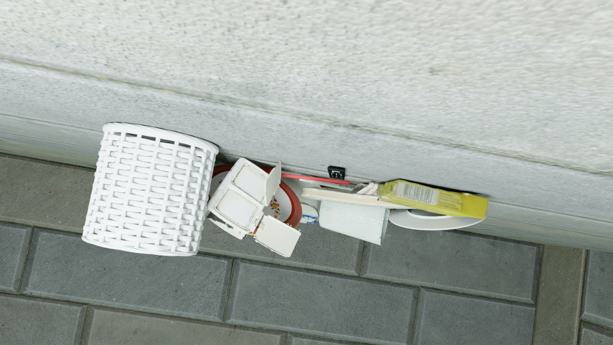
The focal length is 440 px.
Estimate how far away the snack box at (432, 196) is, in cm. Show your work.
Opposite edges: (378, 187), (486, 210)
Real span across the line of sight ≈ 21.2 cm
Span in pixels = √((486 - 378)² + (210 - 187)²) = 110 px
Distance from the camera = focal length × real span / span in pixels = 440 × 21.2 / 110 = 84.8 cm
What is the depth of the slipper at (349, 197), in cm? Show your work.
Opposite edges: (301, 194), (408, 207)
Real span across the line of sight ≈ 23.1 cm
Span in pixels = √((408 - 301)² + (207 - 194)²) = 108 px
Distance from the camera = focal length × real span / span in pixels = 440 × 23.1 / 108 = 94.1 cm
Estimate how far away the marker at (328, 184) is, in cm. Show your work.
Opposite edges: (300, 181), (355, 185)
Real span across the line of sight ≈ 12.8 cm
Span in pixels = √((355 - 300)² + (185 - 181)²) = 55 px
Distance from the camera = focal length × real span / span in pixels = 440 × 12.8 / 55 = 102.4 cm
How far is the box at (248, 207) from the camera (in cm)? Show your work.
Opposite edges: (280, 162), (280, 255)
Real span across the line of sight ≈ 17.4 cm
Span in pixels = 255 - 162 = 93 px
Distance from the camera = focal length × real span / span in pixels = 440 × 17.4 / 93 = 82.3 cm
